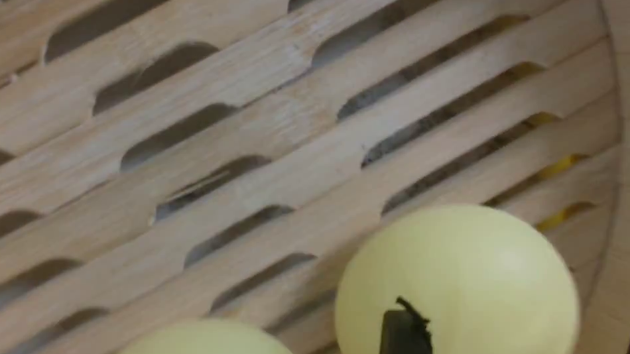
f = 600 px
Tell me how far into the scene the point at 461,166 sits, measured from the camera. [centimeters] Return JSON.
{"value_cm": 16.0}

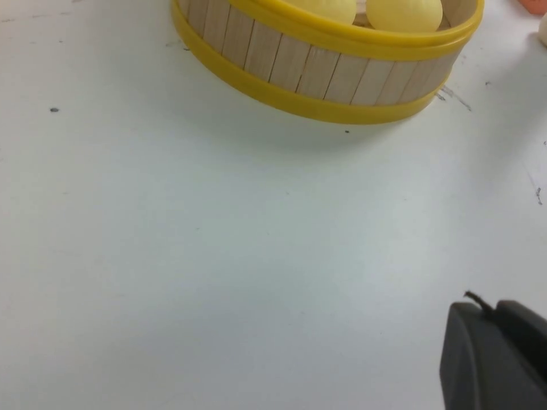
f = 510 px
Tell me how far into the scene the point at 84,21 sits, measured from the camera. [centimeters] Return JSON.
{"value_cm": 34.9}

